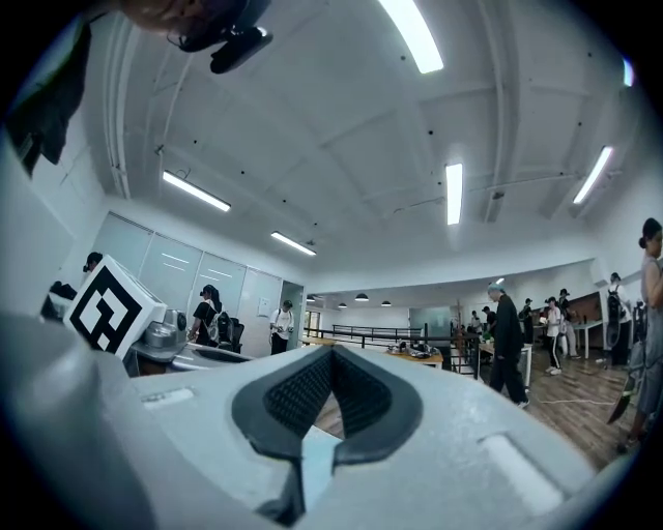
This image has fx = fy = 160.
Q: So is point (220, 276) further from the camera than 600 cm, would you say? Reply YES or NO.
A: NO
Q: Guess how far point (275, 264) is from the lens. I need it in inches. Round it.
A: Looks like 162 in.
